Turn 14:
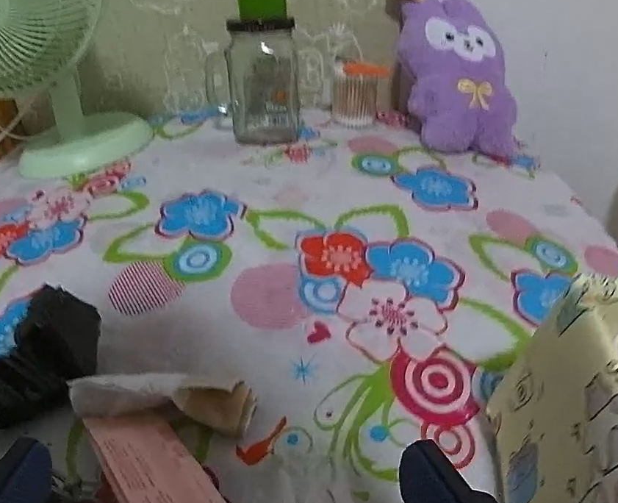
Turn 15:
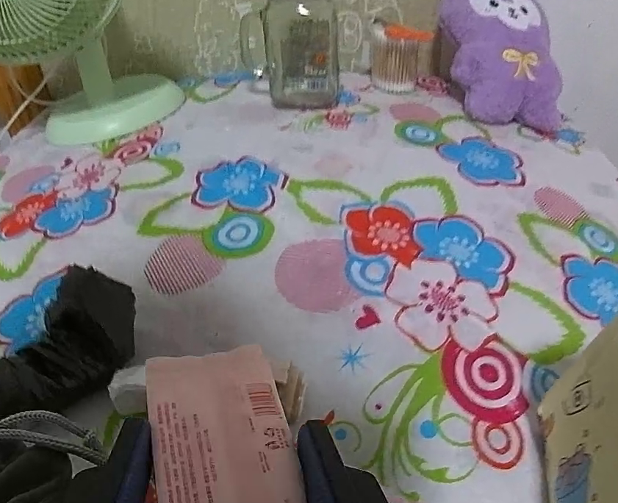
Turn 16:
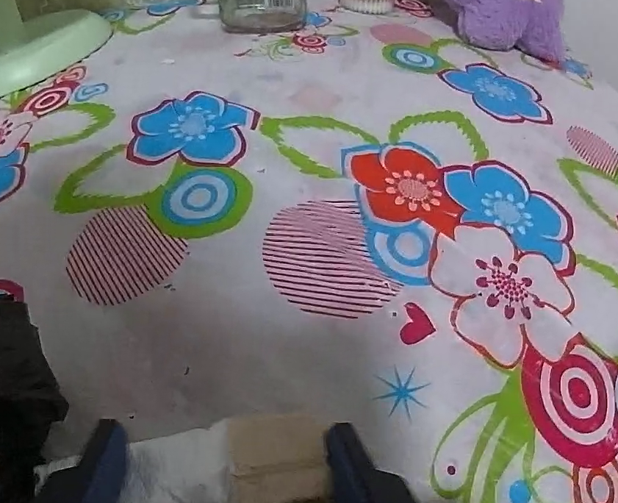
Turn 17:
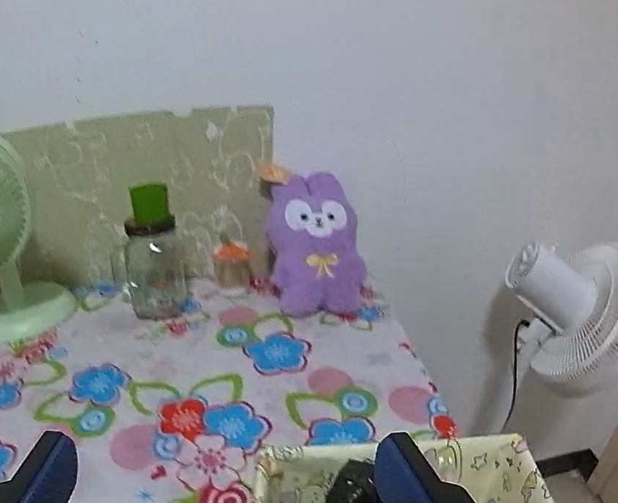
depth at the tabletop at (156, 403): 0.44 metres
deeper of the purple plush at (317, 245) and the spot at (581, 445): The spot at (581, 445)
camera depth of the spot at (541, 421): 1.04 metres
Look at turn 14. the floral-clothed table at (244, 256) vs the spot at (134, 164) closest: The floral-clothed table at (244, 256)
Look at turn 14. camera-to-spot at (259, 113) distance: 0.46 metres
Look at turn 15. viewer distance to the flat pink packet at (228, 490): 0.09 metres
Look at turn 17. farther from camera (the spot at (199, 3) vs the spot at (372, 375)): The spot at (199, 3)
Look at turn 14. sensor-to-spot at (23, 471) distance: 0.08 metres
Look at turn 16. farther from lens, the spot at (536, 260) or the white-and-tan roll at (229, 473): The spot at (536, 260)
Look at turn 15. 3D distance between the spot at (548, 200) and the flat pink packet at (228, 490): 0.35 metres
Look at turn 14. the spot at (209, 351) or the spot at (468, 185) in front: The spot at (209, 351)
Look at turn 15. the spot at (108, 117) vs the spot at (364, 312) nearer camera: The spot at (364, 312)
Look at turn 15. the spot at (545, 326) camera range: 0.24 metres
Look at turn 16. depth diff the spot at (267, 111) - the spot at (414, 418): 0.12 metres
